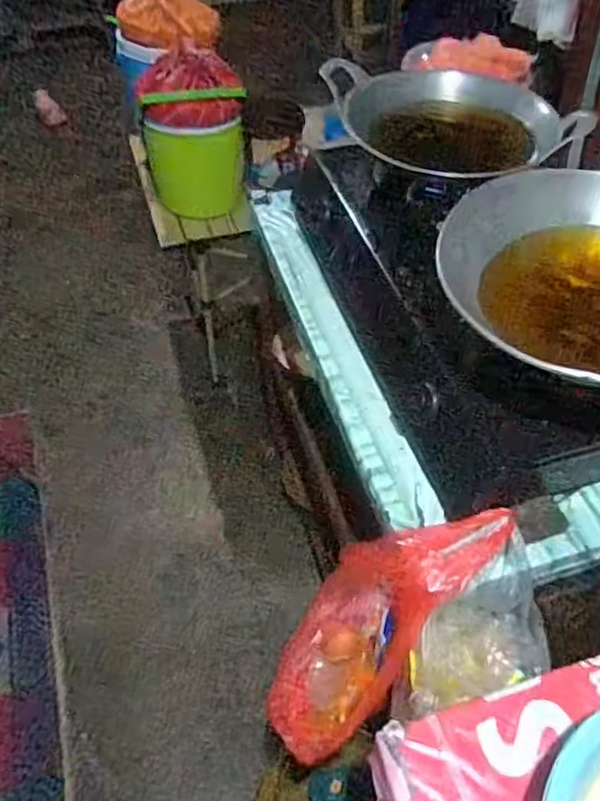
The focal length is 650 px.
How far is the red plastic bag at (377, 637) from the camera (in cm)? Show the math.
Opposite edges: (501, 508), (299, 765)
Actual size ≈ 38.0 cm
Size in pixels = √((501 − 299)² + (765 − 508)²) = 327 px
Depth = focal length × actual size ÷ size in pixels = 650 × 38.0 ÷ 327 = 75.5 cm
